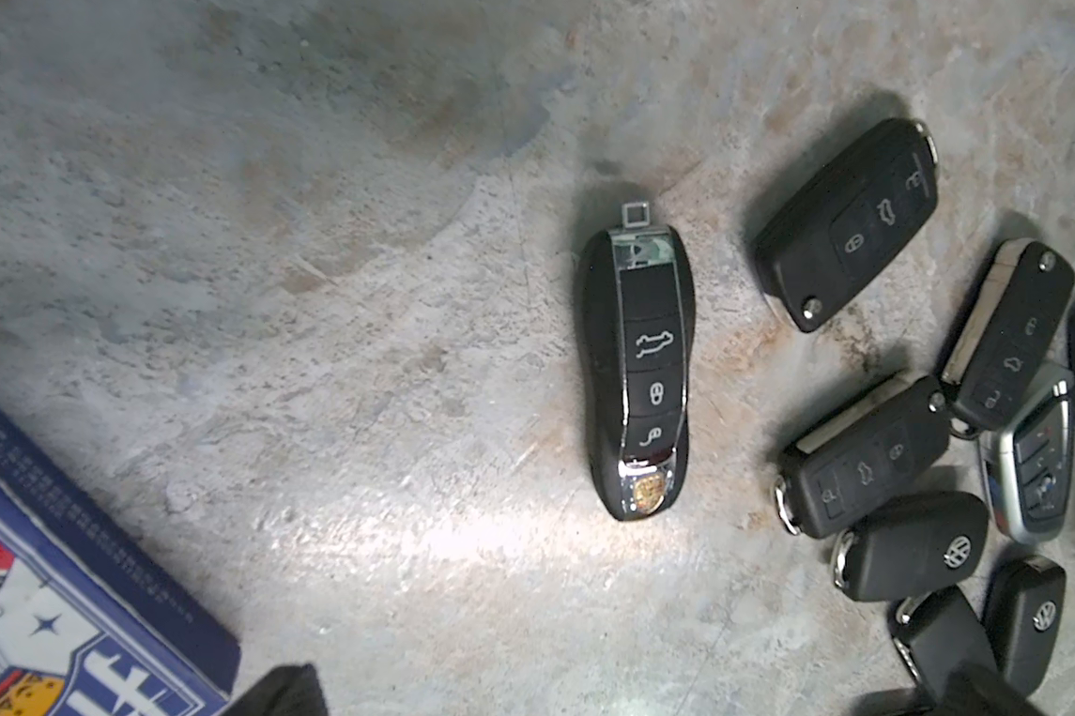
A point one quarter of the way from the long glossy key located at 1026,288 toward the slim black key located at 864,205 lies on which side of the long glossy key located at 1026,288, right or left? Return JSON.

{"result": "left"}

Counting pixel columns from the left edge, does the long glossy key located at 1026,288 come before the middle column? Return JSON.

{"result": "no"}

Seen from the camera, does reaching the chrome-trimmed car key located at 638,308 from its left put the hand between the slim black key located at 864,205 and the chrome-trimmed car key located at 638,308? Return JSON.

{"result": "no"}

